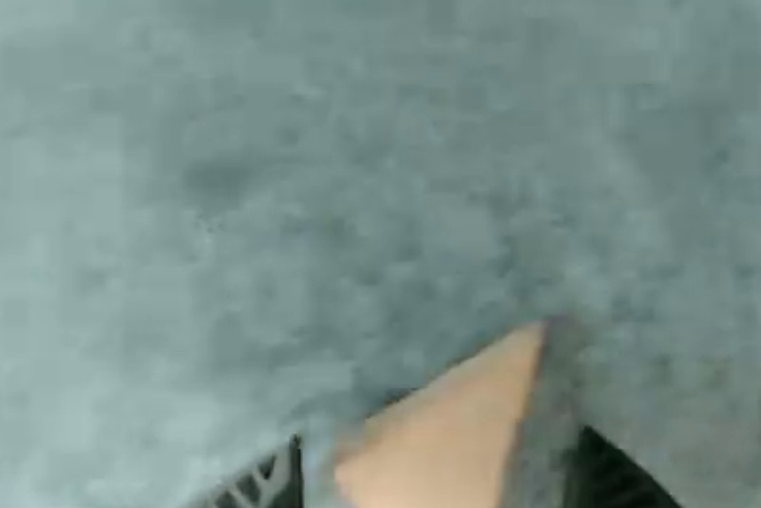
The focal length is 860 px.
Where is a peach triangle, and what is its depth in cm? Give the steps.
Pixel: (444, 474)
Edges: (356, 439), (501, 478)
Apparent span = √((501 − 356)² + (478 − 439)²) = 150 px
Real span ≈ 2.2 cm
Depth = focal length × real span ÷ apparent span = 860 × 2.2 ÷ 150 = 12.6 cm
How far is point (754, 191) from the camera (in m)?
0.113
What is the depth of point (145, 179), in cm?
12.0
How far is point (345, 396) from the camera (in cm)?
12.6
